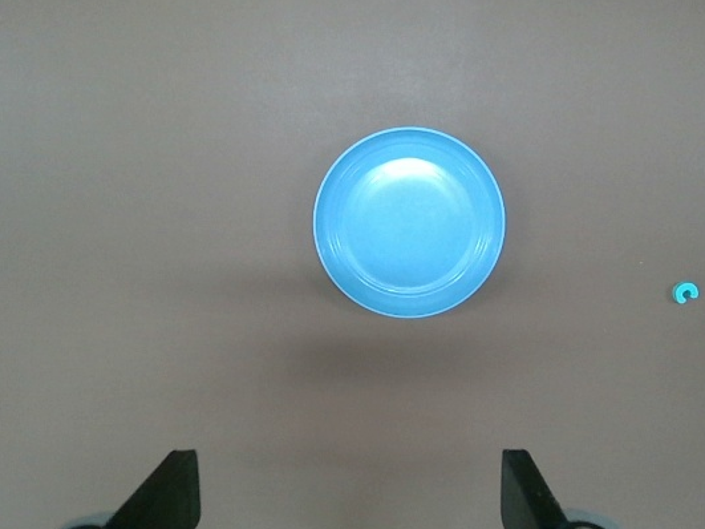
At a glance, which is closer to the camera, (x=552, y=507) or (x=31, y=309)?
(x=552, y=507)

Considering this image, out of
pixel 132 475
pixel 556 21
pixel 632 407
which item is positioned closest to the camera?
pixel 556 21

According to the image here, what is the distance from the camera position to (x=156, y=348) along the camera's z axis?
0.596m

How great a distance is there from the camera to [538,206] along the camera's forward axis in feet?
1.773

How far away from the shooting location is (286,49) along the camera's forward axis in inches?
20.79

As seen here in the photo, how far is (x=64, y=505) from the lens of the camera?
2.105 feet

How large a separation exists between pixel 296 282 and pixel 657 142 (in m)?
0.413

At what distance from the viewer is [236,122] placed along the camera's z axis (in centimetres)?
54.4

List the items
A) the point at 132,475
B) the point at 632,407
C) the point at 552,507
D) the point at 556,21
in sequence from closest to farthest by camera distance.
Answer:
1. the point at 552,507
2. the point at 556,21
3. the point at 632,407
4. the point at 132,475

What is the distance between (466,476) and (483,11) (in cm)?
51.5

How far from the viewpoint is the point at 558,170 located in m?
0.532

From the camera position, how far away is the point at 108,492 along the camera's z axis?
2.082ft

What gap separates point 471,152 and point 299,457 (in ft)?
1.310

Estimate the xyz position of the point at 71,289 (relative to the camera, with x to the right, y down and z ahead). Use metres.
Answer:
(-0.313, 0.027, 0.589)

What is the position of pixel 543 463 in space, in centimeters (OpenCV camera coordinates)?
(22.7, 23.5, 59.4)

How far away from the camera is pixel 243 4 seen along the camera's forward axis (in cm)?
52.3

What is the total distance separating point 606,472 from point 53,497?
26.23 inches

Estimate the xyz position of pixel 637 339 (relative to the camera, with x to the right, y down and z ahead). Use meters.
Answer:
(0.323, 0.085, 0.560)

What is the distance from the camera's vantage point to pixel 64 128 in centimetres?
55.7

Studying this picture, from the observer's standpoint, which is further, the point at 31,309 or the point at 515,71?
the point at 31,309

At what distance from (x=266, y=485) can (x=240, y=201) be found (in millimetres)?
338

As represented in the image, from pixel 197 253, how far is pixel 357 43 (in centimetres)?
28.0

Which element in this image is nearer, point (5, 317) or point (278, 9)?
point (278, 9)
